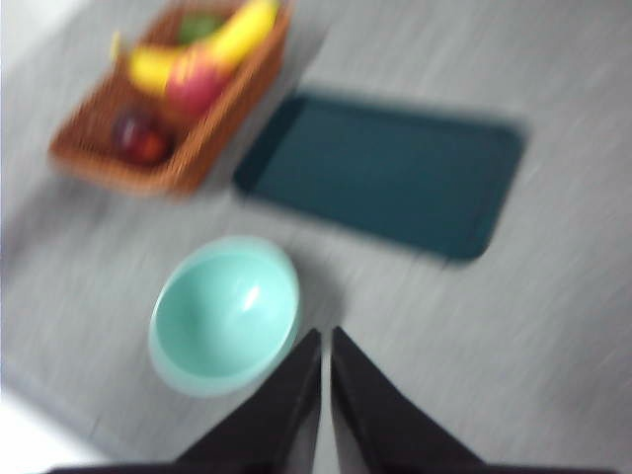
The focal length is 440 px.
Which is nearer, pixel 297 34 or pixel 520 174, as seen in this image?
pixel 520 174

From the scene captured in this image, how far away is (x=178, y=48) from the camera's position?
0.592 m

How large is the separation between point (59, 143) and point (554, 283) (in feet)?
1.698

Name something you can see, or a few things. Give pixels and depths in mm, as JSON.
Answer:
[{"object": "bowl", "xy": [224, 314], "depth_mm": 396}]

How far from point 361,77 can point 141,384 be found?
0.392 m

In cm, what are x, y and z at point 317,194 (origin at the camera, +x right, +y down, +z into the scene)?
(-0.6, -4.2, 44.2)

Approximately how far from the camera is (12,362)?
436mm

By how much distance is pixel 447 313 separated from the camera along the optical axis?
35.5cm

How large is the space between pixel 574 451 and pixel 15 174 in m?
0.676

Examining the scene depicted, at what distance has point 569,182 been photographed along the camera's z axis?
15.16 inches

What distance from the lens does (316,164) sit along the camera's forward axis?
46.3 cm

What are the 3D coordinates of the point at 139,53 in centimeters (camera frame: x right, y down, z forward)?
(-21.9, -21.7, 53.3)

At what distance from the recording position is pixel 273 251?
42.6 cm

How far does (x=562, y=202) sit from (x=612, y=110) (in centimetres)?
11.2

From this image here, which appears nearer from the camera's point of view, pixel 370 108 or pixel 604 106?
pixel 604 106

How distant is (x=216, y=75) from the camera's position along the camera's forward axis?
484 mm

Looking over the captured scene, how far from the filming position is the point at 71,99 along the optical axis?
0.641m

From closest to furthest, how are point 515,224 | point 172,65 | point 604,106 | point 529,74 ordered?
point 515,224 < point 604,106 < point 529,74 < point 172,65
